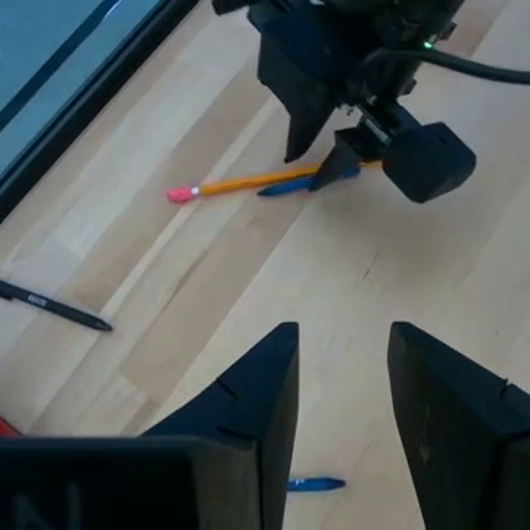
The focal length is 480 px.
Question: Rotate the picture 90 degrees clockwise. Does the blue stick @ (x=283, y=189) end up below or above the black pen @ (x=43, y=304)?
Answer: below

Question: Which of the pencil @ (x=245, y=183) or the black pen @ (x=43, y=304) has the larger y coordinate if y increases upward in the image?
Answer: the pencil

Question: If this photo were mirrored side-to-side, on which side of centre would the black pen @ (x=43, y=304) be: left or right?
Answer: right

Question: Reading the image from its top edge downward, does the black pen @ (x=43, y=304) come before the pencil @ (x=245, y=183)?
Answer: no

